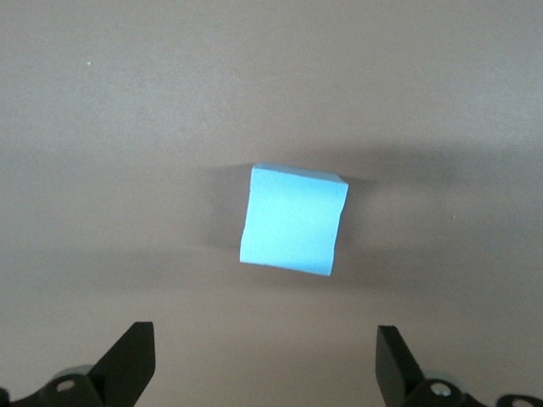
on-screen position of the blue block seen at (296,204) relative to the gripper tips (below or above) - Above.
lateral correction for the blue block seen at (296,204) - Right.
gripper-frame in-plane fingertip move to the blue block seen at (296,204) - Right by 1 centimetre, up by 6 centimetres.
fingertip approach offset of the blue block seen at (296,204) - 8 centimetres.
